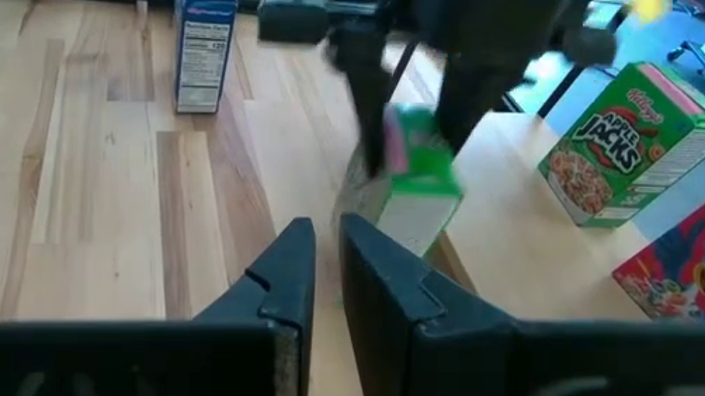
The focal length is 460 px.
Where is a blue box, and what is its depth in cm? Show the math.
Position in the image: (205, 3)
Edges: (177, 34), (231, 34)
Apparent size = 231 - 177 = 54 px
Physical size: about 4.3 cm
Distance from the camera = focal length * physical size / apparent size = 460 * 4.3 / 54 = 36.6 cm
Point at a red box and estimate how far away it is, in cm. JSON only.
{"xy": [674, 277], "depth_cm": 30.9}
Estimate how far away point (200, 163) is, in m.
0.40
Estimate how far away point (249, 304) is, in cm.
6.3
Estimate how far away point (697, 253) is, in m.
0.30
